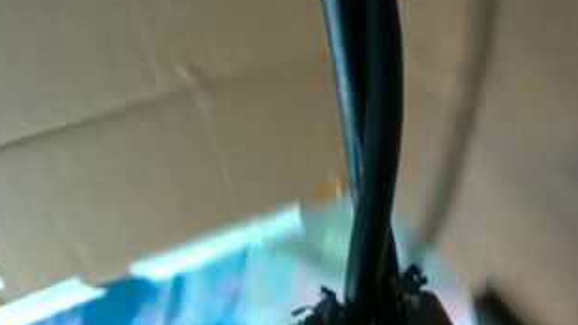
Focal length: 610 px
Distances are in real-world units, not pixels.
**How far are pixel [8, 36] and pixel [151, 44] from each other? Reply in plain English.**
The 3D distance between pixel [8, 36] and pixel [151, 44] comes to 14.8 cm.

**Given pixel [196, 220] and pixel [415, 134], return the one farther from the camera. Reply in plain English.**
Of pixel [196, 220] and pixel [415, 134], the one farther from the camera is pixel [196, 220].

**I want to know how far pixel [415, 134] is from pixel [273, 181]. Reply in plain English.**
distance from pixel [415, 134] to pixel [273, 181] is roughly 30.7 cm

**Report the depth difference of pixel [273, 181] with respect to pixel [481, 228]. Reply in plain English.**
Pixel [273, 181] is farther from the camera than pixel [481, 228] by 35.8 cm.

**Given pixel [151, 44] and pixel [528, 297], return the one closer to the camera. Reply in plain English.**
In this photo, of pixel [151, 44] and pixel [528, 297], the one closer to the camera is pixel [528, 297].

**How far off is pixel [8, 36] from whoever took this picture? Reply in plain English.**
The camera sees pixel [8, 36] at a depth of 69.1 cm.

